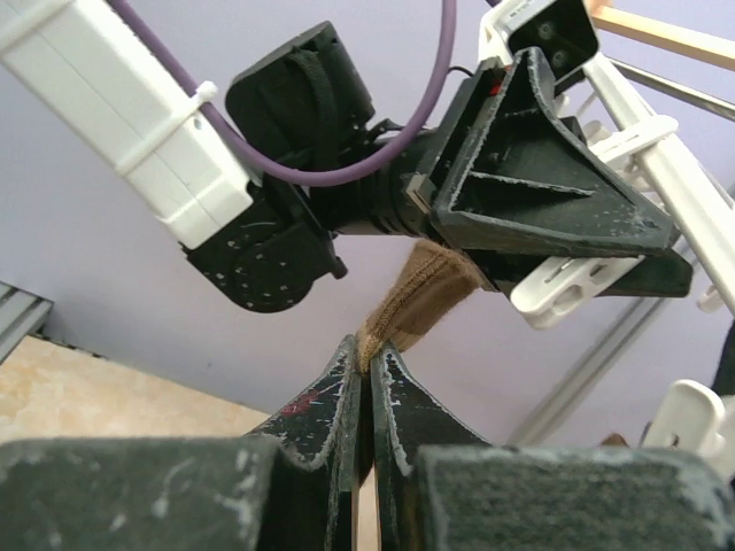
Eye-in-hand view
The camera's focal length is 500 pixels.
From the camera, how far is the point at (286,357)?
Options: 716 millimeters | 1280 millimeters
716 millimeters
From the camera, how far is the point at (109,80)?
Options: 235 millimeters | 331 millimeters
235 millimeters
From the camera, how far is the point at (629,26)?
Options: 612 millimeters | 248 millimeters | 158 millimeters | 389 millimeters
389 millimeters
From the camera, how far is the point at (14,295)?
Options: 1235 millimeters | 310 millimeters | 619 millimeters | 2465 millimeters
619 millimeters
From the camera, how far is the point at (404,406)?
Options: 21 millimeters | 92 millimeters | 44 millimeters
92 millimeters
